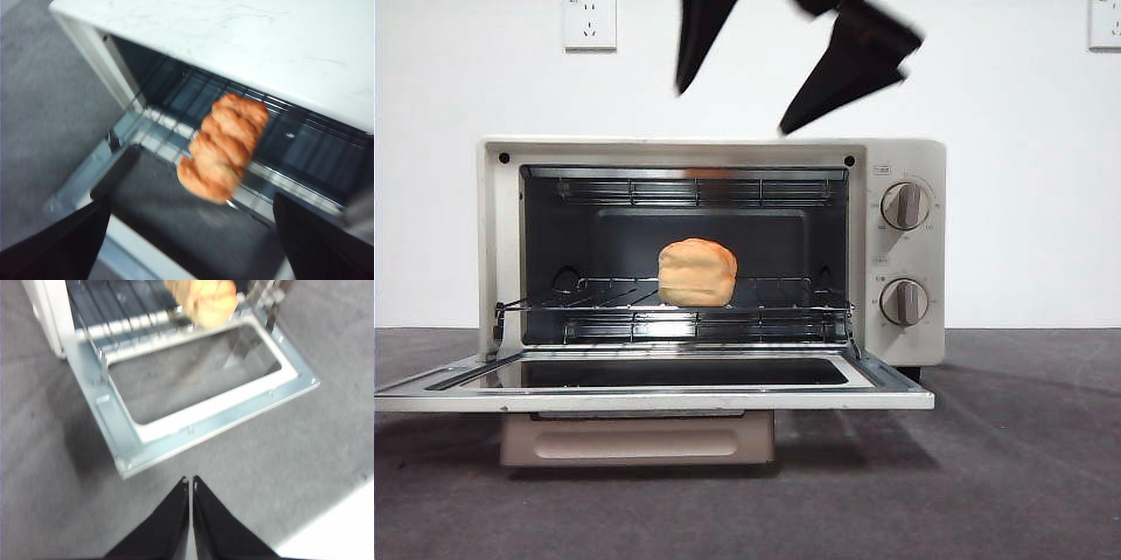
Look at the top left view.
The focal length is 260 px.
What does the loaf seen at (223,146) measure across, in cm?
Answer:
around 5.2 cm
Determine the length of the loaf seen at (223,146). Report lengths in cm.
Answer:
around 9.8 cm
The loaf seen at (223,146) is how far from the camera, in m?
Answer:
around 0.223 m
